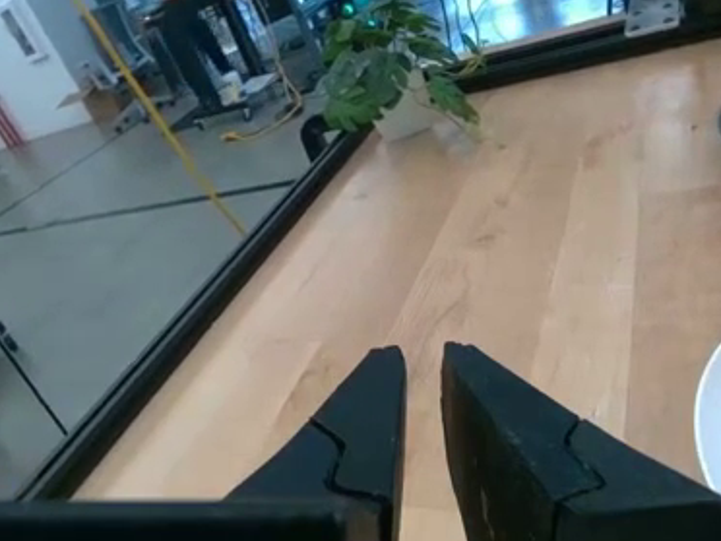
range offset point 30,86 behind point 547,340: 4.8 m
range offset point 204,14 behind point 204,435: 3.9 m
range offset point 2,51 behind point 165,297: 2.4 m
point 510,214 depth estimate: 0.5 m
est. distance point 204,435 to point 510,214: 0.3 m
point 2,51 distance from point 165,297: 3.7 m
